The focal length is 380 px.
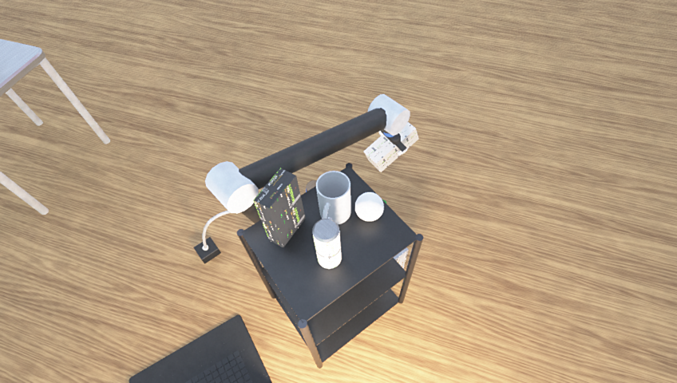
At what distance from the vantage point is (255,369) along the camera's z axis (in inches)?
44.88

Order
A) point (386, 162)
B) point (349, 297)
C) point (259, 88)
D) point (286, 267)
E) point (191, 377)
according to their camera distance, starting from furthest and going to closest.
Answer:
point (259, 88) > point (386, 162) > point (191, 377) > point (349, 297) > point (286, 267)

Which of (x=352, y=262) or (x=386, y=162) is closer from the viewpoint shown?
(x=352, y=262)

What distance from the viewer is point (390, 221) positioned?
2.979 ft

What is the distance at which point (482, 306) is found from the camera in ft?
4.042

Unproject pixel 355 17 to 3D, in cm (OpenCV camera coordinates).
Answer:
(9.6, -97.6, 216.2)

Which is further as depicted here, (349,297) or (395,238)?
(349,297)

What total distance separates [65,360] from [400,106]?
1.271 meters

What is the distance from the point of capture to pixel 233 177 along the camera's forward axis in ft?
2.774

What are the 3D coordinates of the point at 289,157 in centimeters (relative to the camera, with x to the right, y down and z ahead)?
(-11.7, -8.1, 91.6)

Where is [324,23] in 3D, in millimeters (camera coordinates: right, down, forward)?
(-78, -936, 2143)

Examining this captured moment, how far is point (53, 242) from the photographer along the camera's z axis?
142.3 centimetres

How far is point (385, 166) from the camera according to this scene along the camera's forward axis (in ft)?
4.446

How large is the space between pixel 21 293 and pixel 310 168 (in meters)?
1.098

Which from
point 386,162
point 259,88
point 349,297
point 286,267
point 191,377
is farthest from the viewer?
point 259,88

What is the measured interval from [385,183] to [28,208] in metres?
1.407

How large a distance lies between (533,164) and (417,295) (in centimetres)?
74.4

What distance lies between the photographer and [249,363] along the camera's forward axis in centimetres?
115.0

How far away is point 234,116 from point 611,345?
164.3cm

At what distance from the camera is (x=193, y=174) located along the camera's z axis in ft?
5.176

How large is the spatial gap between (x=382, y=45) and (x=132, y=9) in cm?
152.7

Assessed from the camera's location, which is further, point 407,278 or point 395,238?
point 407,278

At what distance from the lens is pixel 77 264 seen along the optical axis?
4.490 ft
